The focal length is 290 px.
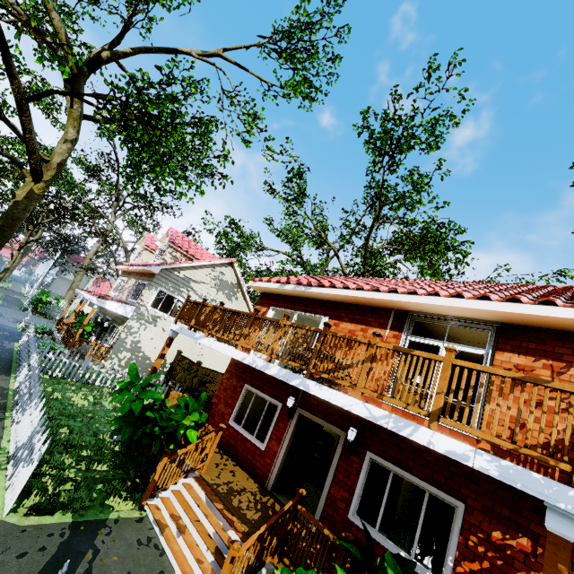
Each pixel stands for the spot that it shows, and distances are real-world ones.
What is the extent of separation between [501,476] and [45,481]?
7.72 meters

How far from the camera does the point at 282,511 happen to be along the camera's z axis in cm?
496

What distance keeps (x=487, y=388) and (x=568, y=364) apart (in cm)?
137

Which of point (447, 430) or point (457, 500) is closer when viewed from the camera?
point (457, 500)

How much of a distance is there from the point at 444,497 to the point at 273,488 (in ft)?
14.4

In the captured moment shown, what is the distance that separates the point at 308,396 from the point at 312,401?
0.64ft

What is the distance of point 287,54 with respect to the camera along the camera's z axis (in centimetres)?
1066

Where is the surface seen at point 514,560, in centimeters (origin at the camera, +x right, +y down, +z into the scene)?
(360, 433, 454)

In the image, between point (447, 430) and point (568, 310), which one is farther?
point (447, 430)

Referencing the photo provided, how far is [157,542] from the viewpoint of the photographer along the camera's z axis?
539 centimetres

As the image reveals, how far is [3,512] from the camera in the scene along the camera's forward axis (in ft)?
15.6

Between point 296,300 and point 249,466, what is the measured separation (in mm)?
5558

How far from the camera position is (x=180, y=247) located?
1834 cm

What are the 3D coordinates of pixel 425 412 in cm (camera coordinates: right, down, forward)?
(179, 161, 370)

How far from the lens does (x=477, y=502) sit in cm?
511

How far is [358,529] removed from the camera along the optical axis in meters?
6.07

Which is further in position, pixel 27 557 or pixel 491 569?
pixel 491 569

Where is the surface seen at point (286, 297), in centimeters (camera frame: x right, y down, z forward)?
(-2, 40, 1123)

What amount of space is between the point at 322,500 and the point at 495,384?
183 inches

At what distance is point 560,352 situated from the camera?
17.6ft

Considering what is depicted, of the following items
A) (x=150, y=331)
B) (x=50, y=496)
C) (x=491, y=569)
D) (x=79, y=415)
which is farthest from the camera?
(x=150, y=331)

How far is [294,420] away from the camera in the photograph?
830cm

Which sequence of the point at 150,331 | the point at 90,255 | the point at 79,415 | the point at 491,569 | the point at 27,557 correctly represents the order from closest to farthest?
the point at 27,557 < the point at 491,569 < the point at 79,415 < the point at 150,331 < the point at 90,255
